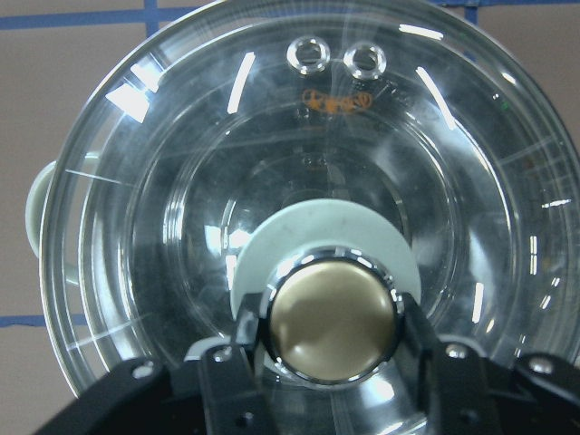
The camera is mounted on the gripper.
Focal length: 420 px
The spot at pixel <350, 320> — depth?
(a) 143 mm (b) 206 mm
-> a
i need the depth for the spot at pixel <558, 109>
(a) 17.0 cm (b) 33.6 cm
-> b
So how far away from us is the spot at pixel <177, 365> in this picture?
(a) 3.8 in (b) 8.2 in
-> b
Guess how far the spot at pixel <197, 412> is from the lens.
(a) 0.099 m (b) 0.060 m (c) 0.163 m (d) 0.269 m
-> a
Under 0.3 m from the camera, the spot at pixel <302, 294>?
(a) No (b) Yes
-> b
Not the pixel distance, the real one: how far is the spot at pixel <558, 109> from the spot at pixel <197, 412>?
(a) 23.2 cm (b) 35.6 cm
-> b
